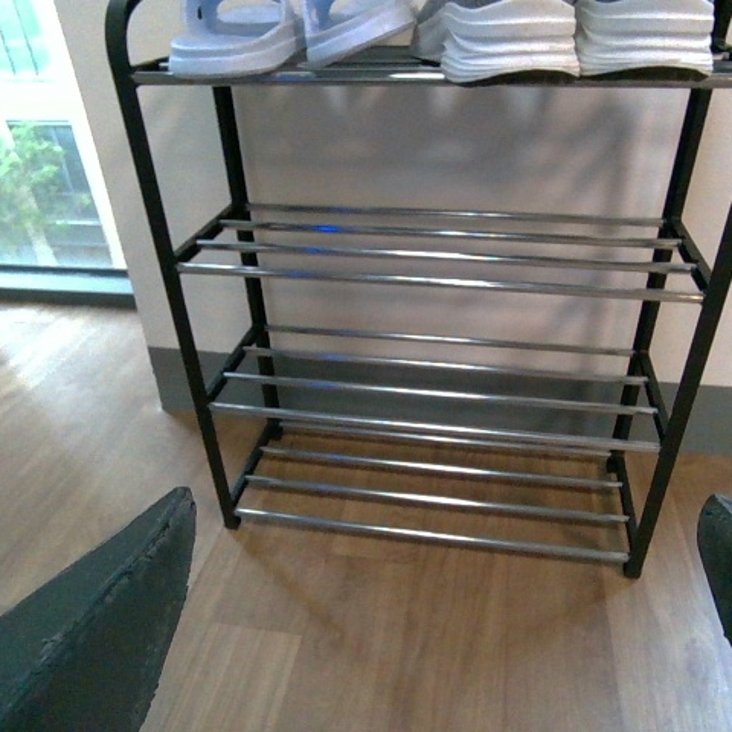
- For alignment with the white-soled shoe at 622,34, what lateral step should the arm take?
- 13.9 cm to the right to line up with the white-soled shoe at 622,34.
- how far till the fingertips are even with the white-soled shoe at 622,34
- Close to 38.3 cm.
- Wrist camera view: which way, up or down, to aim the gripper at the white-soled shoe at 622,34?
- Move up in the image.
